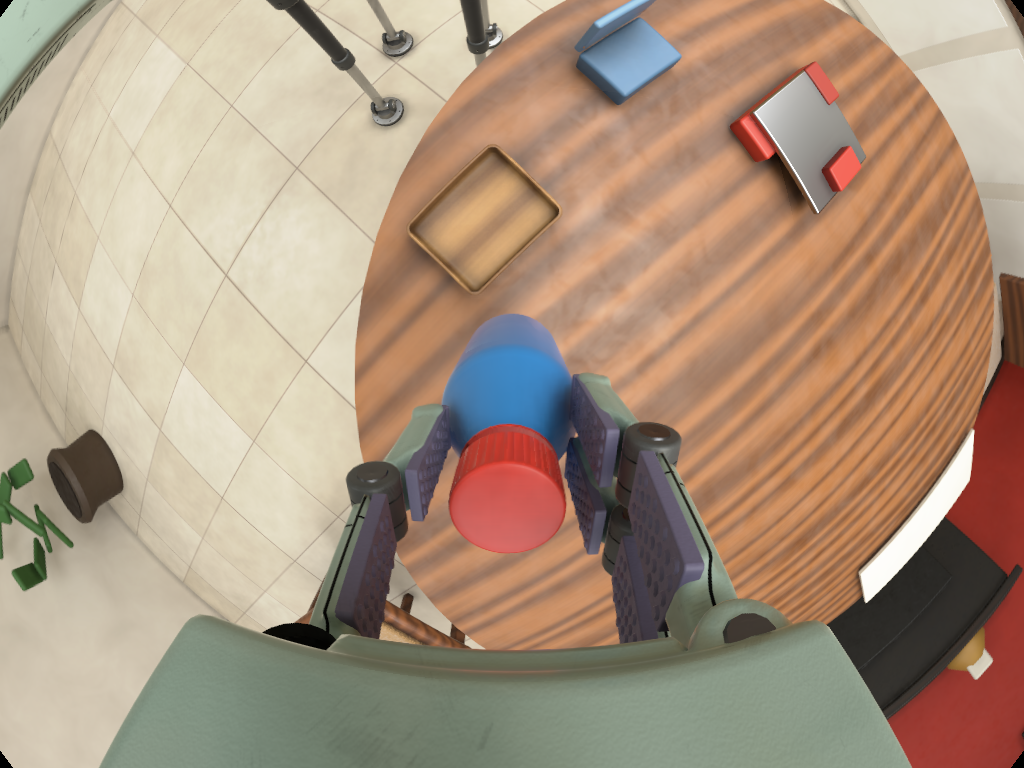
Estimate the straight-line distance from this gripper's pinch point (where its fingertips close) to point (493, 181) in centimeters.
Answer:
26.8

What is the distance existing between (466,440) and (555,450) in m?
0.030

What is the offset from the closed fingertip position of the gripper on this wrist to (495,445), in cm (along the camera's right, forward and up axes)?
(-0.3, -2.8, 0.6)

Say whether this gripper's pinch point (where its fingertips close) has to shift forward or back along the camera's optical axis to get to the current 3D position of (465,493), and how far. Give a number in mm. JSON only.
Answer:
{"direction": "back", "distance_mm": 33}

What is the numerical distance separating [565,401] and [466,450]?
1.93 inches

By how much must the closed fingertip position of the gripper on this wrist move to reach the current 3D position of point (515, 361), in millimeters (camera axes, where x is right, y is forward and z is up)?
(2, 14, 31)

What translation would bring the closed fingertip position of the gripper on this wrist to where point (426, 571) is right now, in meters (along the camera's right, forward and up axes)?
(-0.115, 0.335, -0.232)

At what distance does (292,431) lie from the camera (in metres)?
1.214

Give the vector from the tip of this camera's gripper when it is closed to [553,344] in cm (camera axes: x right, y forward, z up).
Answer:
(2.2, 6.6, 4.3)

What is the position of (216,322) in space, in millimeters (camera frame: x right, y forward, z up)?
(-1074, 1076, 224)

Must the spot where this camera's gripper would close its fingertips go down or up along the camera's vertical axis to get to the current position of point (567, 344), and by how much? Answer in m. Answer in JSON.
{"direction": "up", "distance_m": 0.061}

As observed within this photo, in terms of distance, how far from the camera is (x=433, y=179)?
12.28 inches

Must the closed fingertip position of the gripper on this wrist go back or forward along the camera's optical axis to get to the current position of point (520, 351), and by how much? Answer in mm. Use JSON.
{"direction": "forward", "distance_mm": 19}

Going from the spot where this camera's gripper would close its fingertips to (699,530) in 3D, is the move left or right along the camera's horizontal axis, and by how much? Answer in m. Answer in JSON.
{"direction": "right", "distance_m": 0.033}

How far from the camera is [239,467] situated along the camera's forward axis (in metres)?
1.272

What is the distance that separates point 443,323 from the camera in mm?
357

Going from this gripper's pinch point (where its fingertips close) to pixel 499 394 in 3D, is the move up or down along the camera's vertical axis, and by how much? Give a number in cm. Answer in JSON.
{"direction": "up", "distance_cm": 1.9}

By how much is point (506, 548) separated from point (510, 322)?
0.426 feet

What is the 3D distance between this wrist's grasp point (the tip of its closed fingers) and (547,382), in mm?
29

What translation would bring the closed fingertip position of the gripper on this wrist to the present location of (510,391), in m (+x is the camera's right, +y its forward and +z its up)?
(0.000, 0.001, 0.020)
